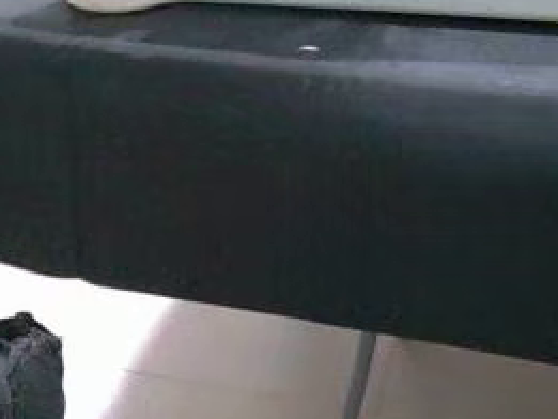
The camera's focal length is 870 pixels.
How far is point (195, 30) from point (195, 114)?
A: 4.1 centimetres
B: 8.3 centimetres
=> A
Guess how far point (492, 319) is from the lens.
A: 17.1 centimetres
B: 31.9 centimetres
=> B
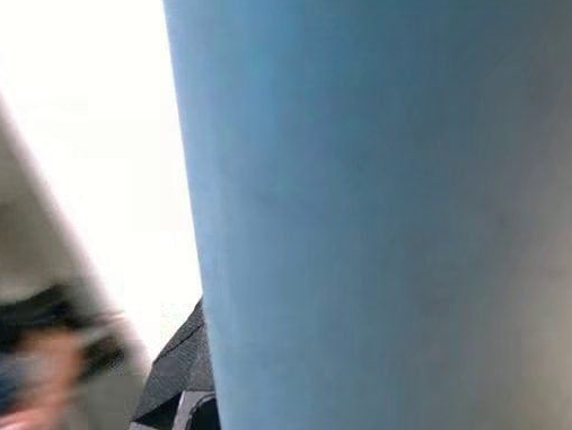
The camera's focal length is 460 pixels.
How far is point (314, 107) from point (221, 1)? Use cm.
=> 1.2 centimetres
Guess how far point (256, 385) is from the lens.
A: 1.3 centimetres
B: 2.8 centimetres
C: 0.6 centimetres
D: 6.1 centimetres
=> D
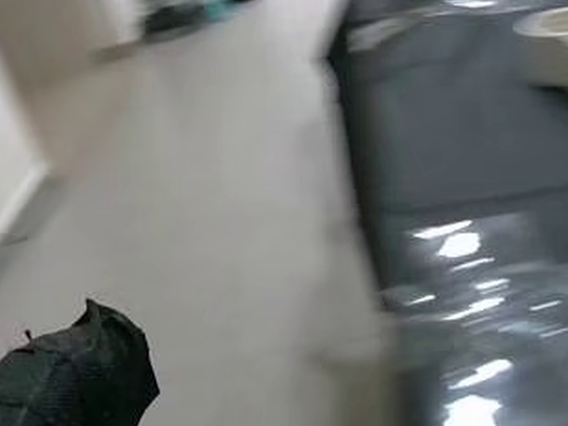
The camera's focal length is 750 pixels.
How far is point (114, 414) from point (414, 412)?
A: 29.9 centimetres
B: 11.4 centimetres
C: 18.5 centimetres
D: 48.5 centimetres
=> C
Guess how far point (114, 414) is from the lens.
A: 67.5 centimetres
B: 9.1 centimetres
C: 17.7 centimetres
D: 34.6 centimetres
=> B
